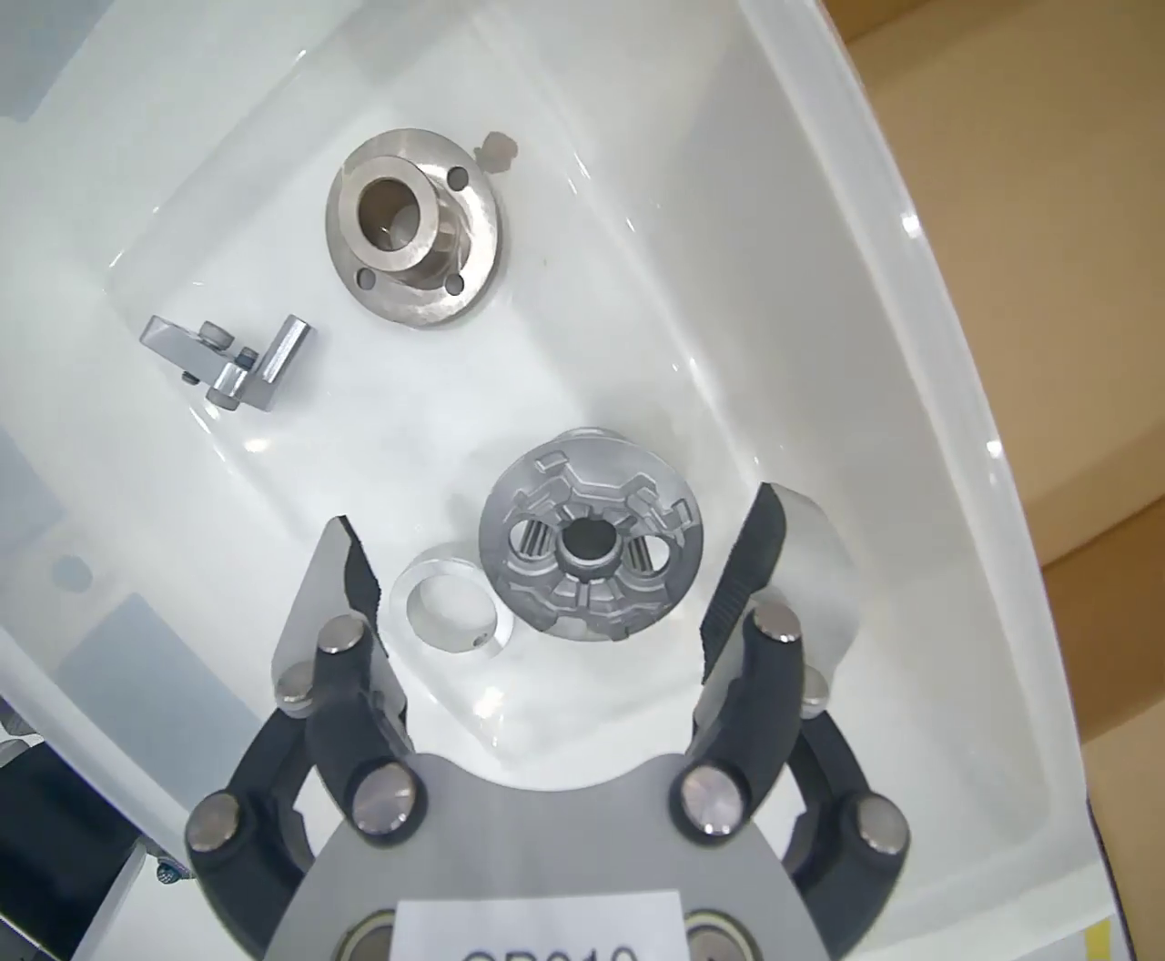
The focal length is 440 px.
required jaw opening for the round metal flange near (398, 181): 6.0 cm
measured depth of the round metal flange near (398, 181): 12.9 cm
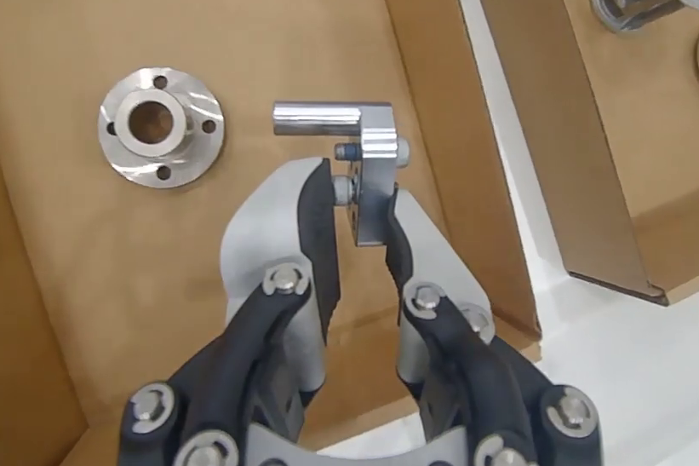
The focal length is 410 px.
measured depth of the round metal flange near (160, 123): 19.9 cm
